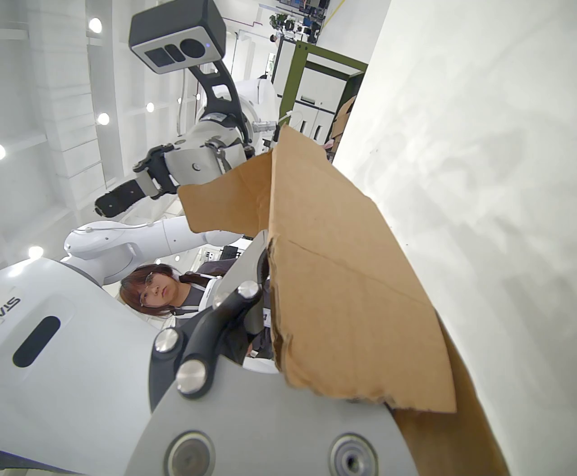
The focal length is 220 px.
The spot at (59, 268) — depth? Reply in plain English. 0.3 m from the camera.
